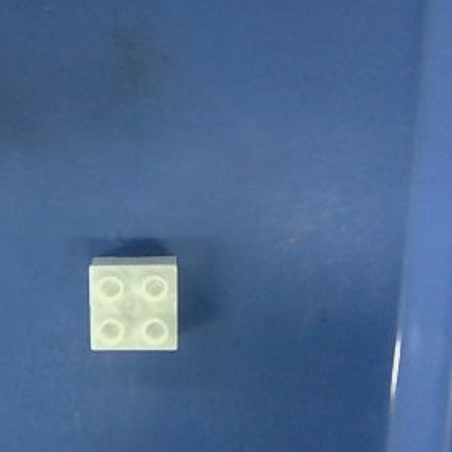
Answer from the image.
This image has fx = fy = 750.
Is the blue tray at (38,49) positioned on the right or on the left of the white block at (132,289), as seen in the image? Left.
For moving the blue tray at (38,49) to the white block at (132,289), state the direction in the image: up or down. Down.
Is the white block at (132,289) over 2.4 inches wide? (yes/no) No.
